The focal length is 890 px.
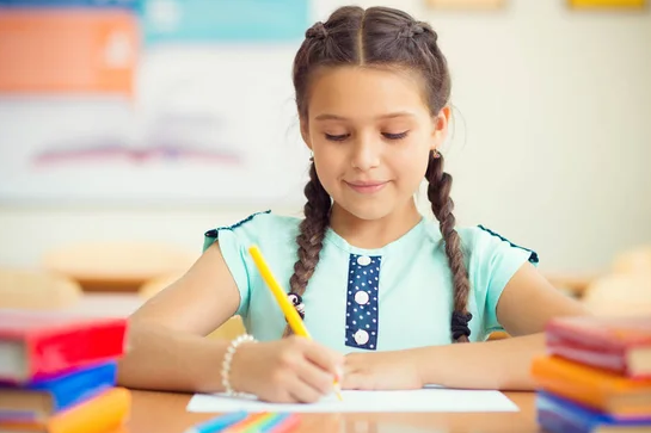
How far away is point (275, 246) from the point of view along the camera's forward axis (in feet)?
4.84

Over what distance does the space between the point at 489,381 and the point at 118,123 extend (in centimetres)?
291

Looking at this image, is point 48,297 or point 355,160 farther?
point 48,297

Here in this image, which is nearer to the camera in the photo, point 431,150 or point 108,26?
point 431,150

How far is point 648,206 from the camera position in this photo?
11.8ft

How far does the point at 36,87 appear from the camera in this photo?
145 inches

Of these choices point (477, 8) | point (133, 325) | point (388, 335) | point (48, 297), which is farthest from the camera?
point (477, 8)

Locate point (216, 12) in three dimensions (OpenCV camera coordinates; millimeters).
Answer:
(-445, -836, 3644)

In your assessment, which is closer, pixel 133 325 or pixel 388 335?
pixel 133 325

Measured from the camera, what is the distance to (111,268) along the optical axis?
351 cm

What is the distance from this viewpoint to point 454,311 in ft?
4.59

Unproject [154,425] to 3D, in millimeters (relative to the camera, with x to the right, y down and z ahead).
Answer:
(-157, 193, 820)

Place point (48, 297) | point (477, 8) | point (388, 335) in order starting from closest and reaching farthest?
point (388, 335)
point (48, 297)
point (477, 8)

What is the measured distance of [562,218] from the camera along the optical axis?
3.61 m

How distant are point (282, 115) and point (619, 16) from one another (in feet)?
4.68

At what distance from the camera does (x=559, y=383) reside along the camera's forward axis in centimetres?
75

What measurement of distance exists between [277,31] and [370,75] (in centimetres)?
241

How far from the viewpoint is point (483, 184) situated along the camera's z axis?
364 cm

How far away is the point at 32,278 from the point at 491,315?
1.79 meters

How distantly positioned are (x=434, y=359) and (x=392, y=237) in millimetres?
436

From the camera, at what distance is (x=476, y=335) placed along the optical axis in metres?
1.43

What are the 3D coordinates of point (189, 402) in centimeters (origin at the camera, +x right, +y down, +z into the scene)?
(-14, 20, 94)

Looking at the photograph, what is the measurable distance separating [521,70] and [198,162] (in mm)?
1374
